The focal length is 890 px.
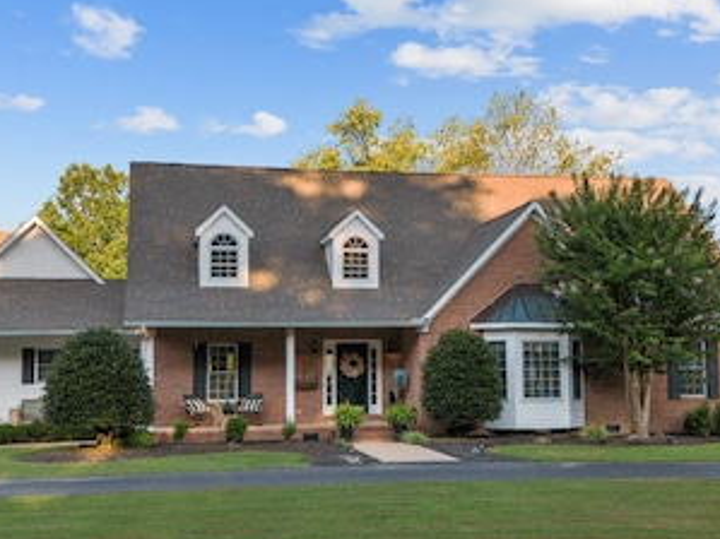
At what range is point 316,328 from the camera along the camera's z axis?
2366 cm

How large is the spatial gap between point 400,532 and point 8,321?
19111 millimetres

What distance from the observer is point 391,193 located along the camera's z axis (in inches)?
1100

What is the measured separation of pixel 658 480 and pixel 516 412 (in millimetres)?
8840

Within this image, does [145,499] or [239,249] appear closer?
[145,499]

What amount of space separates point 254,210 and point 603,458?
1385 centimetres

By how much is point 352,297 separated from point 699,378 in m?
9.80

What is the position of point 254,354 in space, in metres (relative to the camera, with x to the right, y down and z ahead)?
(-2.83, 2.32, 23.89)

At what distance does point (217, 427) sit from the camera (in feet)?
73.3

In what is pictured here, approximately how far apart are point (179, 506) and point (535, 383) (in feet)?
43.3

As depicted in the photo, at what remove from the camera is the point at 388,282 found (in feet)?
81.0

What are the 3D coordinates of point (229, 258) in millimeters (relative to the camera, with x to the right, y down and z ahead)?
(-3520, -273, 24337)

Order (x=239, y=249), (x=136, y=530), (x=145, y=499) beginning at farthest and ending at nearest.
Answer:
(x=239, y=249)
(x=145, y=499)
(x=136, y=530)

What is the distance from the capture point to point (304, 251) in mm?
25481

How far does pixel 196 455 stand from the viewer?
17447 mm

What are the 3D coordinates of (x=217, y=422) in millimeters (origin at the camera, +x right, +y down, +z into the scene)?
(-3587, 3901, 22542)

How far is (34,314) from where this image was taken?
25.5 meters

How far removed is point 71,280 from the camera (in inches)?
1083

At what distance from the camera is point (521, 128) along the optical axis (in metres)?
42.0

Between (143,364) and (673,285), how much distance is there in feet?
41.0

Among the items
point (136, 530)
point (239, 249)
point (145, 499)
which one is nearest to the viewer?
point (136, 530)

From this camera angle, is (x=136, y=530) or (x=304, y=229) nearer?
(x=136, y=530)

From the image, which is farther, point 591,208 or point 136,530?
point 591,208
